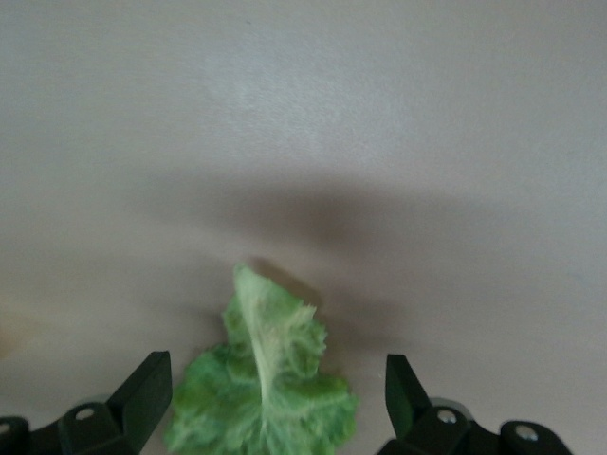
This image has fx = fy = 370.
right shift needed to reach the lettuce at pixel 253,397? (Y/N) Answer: N.
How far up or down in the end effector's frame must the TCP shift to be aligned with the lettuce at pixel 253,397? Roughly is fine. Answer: Shift 5 centimeters down.
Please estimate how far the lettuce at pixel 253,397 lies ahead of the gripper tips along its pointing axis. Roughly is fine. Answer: The lettuce at pixel 253,397: 5 centimeters.
